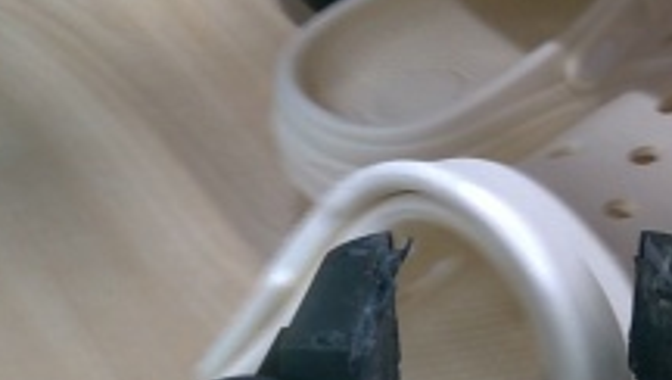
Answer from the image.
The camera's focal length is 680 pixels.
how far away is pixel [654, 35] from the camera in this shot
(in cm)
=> approximately 22 cm
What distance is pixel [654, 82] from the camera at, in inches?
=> approximately 9 in
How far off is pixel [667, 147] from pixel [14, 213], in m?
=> approximately 0.24 m
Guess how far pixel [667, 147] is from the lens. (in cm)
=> approximately 21 cm
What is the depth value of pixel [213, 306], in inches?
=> approximately 10 in
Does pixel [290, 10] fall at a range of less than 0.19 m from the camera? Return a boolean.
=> false
